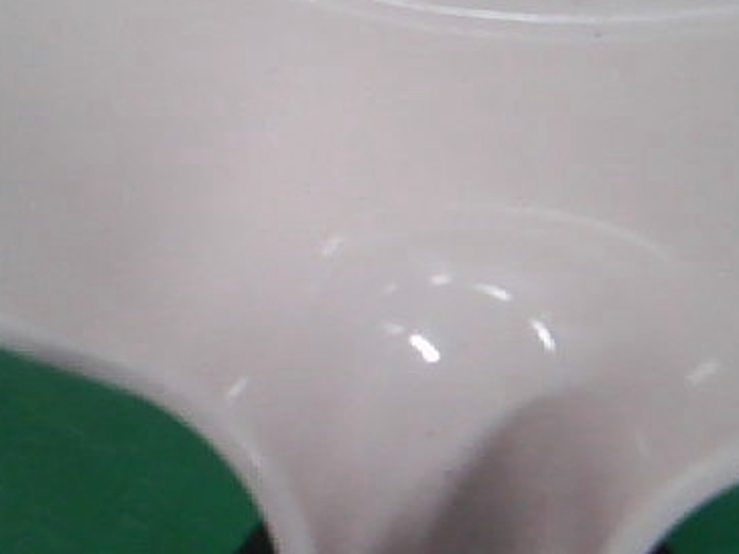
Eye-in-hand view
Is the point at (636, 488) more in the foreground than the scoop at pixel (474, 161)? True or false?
true
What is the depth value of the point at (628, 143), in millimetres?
roughly 131 millimetres
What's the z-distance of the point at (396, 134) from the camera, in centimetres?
roughly 14 centimetres
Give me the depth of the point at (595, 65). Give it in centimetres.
roughly 13 centimetres
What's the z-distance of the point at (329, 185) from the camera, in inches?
roughly 5 inches
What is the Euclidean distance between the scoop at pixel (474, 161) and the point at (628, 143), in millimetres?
roughly 21 millimetres
